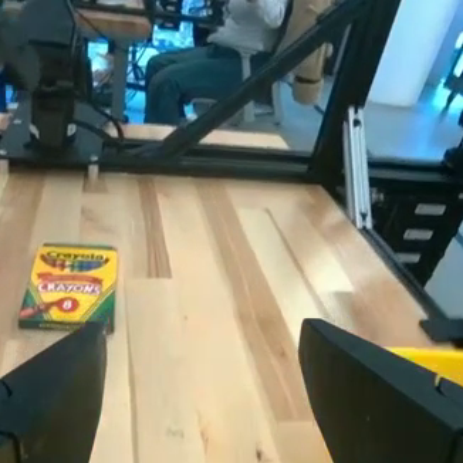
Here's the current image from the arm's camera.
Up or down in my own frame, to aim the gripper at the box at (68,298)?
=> Down.
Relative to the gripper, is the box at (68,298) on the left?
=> Yes.
